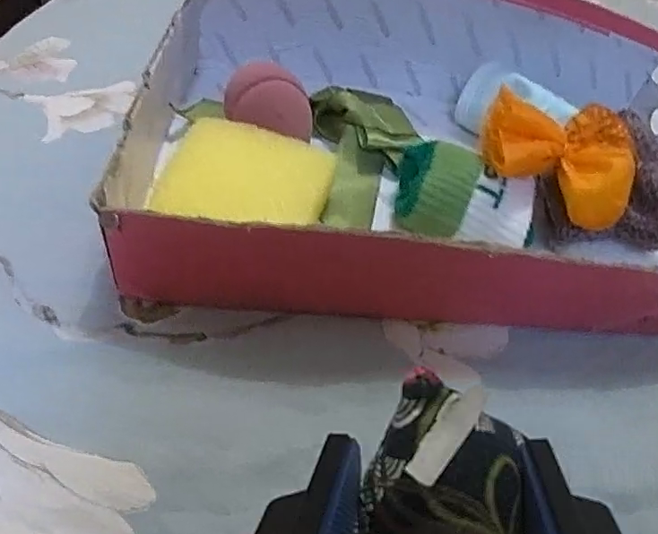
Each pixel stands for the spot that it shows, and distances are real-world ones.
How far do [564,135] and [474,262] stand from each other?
0.076 m

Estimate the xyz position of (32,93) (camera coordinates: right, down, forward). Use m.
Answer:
(-0.182, -0.105, 0.286)

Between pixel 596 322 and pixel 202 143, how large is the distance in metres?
0.184

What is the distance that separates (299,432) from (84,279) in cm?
10.2

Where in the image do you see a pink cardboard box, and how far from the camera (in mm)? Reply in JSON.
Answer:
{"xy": [419, 282], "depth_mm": 192}

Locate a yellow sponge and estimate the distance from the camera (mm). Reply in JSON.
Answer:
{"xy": [241, 173], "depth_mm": 214}

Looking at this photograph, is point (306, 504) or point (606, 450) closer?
point (306, 504)

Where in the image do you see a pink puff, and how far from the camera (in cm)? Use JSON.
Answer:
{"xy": [268, 102], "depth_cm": 23.7}

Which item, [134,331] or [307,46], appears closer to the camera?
[134,331]

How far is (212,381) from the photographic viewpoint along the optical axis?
185 mm

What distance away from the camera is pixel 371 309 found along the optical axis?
0.207m

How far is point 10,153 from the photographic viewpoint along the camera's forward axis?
0.245m

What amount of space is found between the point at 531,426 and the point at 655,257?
0.371 feet

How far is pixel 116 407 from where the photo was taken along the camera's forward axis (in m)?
0.171

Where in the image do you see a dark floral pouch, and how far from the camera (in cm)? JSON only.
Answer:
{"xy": [445, 522], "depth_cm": 9.5}

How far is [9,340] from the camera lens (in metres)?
0.176

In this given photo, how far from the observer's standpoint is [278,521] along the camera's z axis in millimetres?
89

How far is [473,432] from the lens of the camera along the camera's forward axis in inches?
3.98

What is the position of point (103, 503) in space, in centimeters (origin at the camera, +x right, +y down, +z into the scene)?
(-7.3, 7.0, 15.0)

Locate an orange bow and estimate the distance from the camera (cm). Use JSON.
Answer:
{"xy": [564, 156], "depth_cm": 20.9}

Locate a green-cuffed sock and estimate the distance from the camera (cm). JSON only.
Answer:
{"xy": [445, 187], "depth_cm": 21.2}

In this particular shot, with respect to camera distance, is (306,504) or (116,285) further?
(116,285)

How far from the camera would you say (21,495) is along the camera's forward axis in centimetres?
14.3
